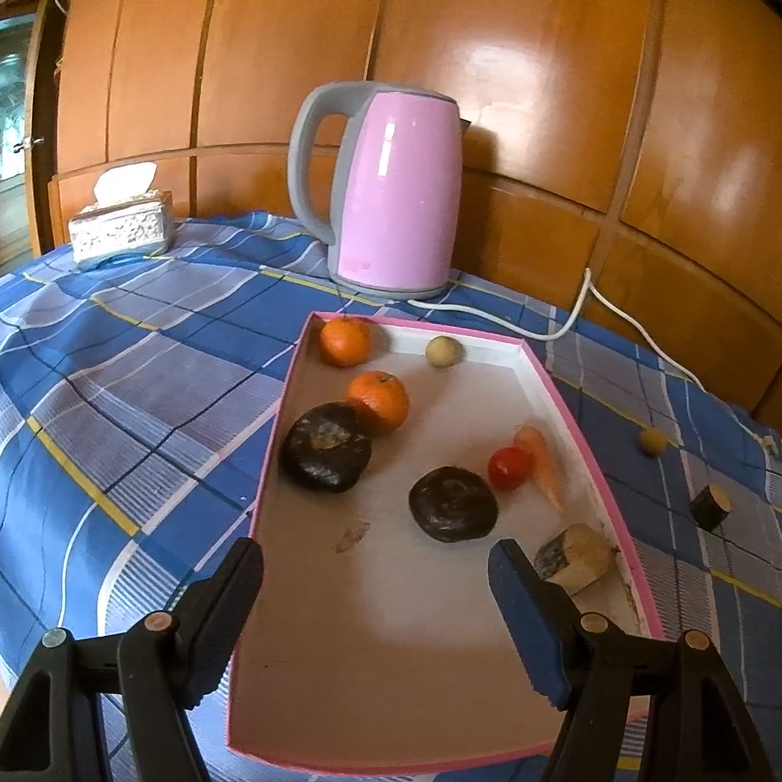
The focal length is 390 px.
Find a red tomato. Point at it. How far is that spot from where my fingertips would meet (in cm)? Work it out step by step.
Where the fingertips would meet: pixel (373, 539), depth ≈ 13.1 cm
Red tomato: pixel (506, 468), depth ≈ 21.3 cm
Ahead = object depth - fingertip depth = 21.3 - 13.1 = 8.2 cm
Right of the fingertips ≈ 7.6 cm
Down from the fingertips ≈ -1.8 cm
Total distance = √(ahead² + right² + down²) = √(8.2² + 7.6² + (-1.8)²) = 11.3 cm
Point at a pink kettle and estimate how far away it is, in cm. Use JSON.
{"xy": [392, 188], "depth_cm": 33.0}
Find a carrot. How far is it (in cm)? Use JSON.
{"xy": [540, 466], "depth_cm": 22.7}
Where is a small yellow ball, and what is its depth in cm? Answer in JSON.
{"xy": [653, 439], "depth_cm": 28.3}
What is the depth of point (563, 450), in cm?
24.3
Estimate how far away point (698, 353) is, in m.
0.432
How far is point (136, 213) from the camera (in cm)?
43.8
